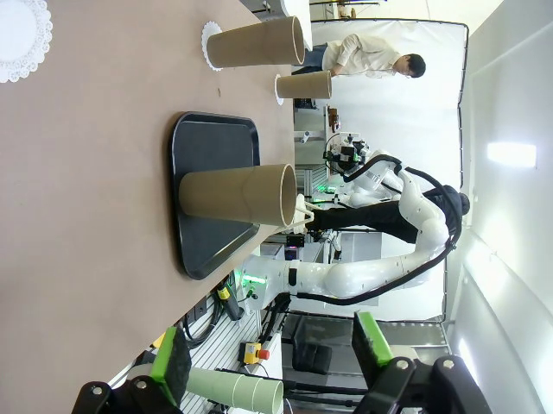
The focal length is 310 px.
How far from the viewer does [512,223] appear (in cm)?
232.8

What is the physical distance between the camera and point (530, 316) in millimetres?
1865

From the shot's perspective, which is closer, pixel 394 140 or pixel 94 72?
pixel 94 72

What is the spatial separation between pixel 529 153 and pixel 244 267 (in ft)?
8.769

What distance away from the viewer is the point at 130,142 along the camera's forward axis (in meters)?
0.341

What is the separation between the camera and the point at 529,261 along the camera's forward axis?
6.608 ft

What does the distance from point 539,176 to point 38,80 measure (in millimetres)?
2990

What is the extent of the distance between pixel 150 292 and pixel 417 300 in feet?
11.778

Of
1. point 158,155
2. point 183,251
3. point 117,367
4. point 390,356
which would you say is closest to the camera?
point 390,356

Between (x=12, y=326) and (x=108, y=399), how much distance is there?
200mm

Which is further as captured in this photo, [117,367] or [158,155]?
[158,155]

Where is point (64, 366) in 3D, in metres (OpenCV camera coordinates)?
(-0.205, 0.151, 0.236)

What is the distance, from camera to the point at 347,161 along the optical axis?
114.2cm

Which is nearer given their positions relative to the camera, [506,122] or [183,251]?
[183,251]

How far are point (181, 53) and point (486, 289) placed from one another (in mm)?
3478

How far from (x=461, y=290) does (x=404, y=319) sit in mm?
826

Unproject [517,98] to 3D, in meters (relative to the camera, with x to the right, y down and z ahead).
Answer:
(2.330, -1.092, 2.173)

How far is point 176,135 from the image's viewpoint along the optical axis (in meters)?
0.428

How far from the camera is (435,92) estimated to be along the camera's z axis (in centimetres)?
279.5

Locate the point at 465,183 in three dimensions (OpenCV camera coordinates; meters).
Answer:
(2.350, -0.370, 3.295)

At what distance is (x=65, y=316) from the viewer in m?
0.248

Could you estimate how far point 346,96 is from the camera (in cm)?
300.7

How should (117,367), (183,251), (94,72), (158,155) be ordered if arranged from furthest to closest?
(183,251)
(158,155)
(117,367)
(94,72)
